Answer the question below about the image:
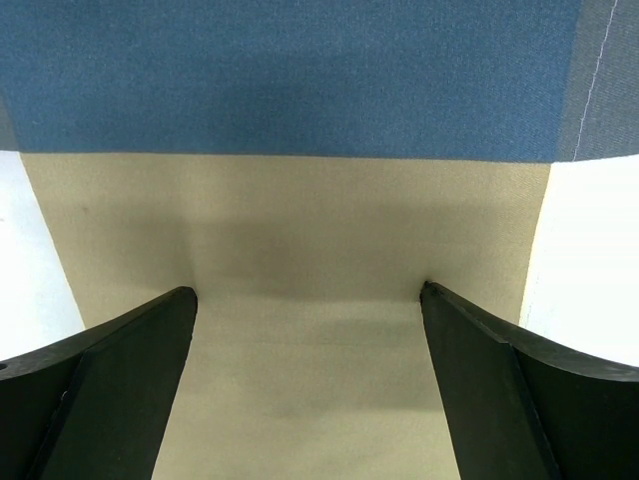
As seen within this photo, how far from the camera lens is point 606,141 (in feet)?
0.41

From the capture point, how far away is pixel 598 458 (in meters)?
0.06

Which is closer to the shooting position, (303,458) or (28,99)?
(28,99)

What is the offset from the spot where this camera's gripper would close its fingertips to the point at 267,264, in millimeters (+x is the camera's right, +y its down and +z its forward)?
(-16, -11, 4)

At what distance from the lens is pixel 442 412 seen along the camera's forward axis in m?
0.17

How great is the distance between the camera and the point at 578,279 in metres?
0.14

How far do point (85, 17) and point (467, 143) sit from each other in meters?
0.13

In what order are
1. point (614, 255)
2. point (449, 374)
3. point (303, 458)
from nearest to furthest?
1. point (449, 374)
2. point (614, 255)
3. point (303, 458)

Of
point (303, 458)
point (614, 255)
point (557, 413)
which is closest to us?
point (557, 413)

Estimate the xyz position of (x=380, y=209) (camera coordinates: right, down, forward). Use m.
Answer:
(0.021, -0.012, 0.141)

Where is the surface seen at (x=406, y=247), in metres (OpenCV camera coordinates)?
(0.031, 0.002, 0.145)

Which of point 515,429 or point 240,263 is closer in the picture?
point 515,429

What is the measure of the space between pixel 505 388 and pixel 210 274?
0.11 meters

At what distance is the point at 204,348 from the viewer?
0.562 ft

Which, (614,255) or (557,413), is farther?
(614,255)

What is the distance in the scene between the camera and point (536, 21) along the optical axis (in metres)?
0.12

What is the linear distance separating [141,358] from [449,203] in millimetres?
108

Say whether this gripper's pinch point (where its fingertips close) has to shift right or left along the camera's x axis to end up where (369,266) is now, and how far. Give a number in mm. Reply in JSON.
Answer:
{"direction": "right", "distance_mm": 24}

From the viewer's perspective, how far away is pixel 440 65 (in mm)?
121

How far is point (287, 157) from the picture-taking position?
13.7cm

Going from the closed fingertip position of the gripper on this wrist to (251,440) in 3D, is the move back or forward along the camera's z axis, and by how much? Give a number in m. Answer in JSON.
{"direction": "forward", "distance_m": 0.041}

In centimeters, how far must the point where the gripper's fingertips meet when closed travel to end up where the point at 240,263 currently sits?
2.9

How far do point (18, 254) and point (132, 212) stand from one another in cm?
5.1

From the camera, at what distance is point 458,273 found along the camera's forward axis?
148 mm

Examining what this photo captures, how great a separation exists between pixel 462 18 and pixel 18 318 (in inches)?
8.11

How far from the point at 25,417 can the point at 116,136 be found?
102 millimetres

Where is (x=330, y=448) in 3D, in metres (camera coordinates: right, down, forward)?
(0.005, 0.098, 0.187)
